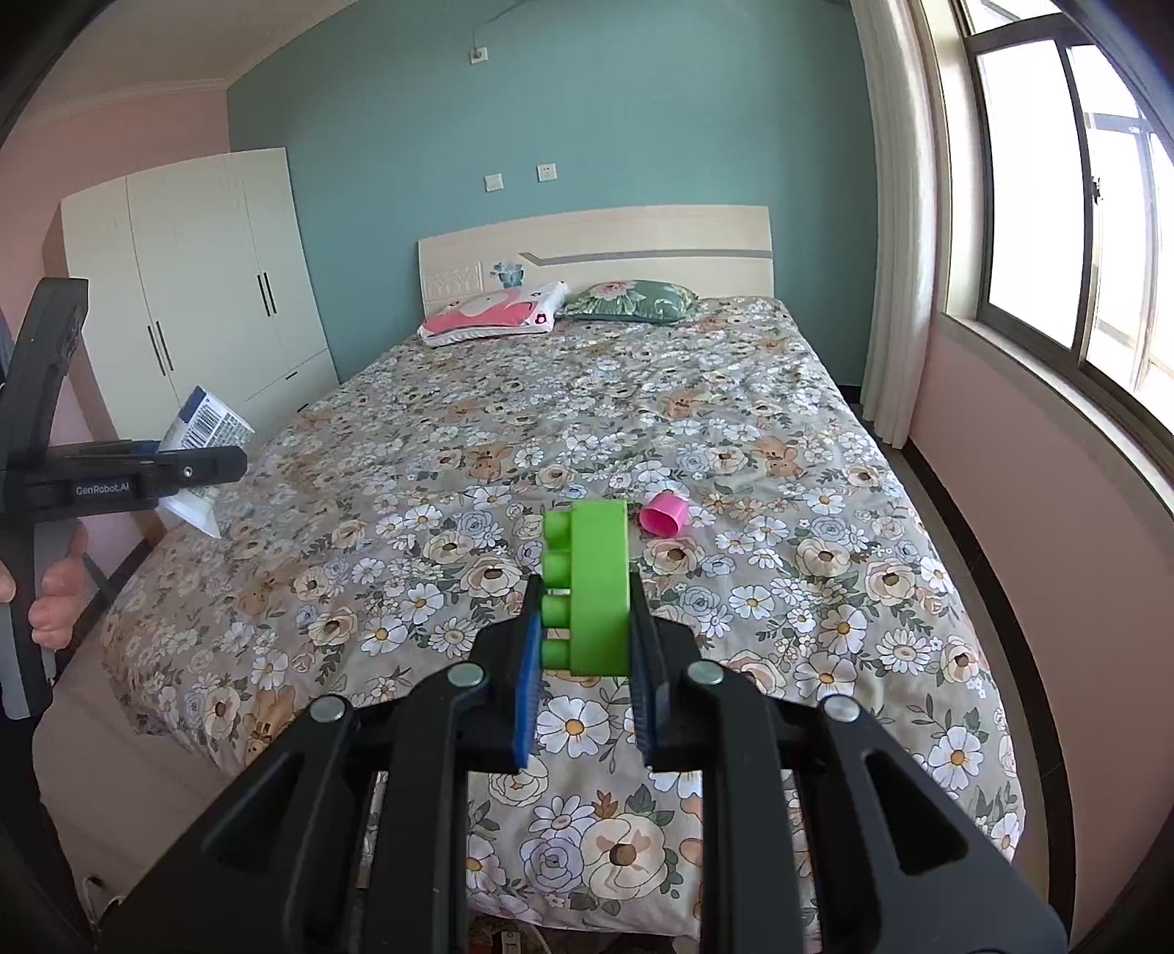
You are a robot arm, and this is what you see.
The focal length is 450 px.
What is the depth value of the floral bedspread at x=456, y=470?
Roughly 96.3cm.

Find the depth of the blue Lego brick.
This photo doesn't show any blue Lego brick.

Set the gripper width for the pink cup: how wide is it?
Roughly 8.1cm.

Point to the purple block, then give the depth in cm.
I can't tell, because I don't see any purple block.

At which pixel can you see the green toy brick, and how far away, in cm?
x=595, y=588, 10.5cm

